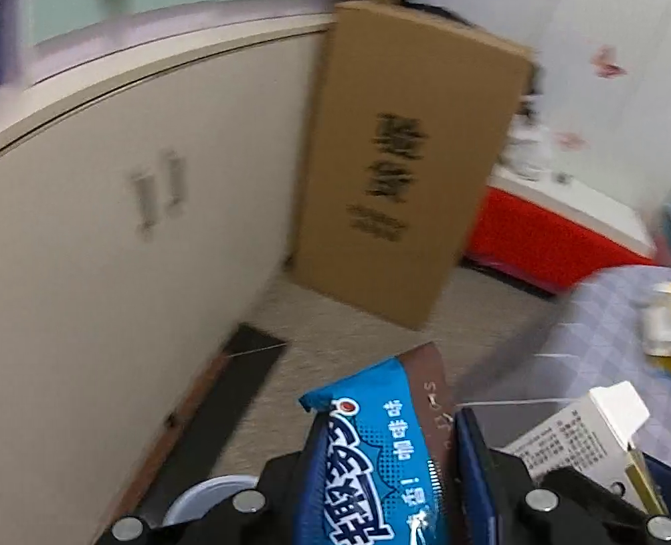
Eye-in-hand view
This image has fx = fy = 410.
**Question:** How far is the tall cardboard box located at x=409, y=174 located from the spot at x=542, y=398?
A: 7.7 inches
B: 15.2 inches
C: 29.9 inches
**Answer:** C: 29.9 inches

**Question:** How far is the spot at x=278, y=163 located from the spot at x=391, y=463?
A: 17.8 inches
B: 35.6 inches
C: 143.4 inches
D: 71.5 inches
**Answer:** B: 35.6 inches

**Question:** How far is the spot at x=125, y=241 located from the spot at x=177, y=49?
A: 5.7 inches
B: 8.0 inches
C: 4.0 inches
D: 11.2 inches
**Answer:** D: 11.2 inches

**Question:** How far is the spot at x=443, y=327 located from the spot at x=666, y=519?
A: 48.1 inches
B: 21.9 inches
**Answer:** A: 48.1 inches

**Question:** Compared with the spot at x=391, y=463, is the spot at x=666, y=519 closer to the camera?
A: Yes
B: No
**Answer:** A: Yes

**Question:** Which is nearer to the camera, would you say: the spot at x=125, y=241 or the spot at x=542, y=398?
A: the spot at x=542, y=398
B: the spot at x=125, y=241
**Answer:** A: the spot at x=542, y=398

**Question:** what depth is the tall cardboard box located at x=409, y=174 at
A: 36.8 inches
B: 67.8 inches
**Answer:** A: 36.8 inches

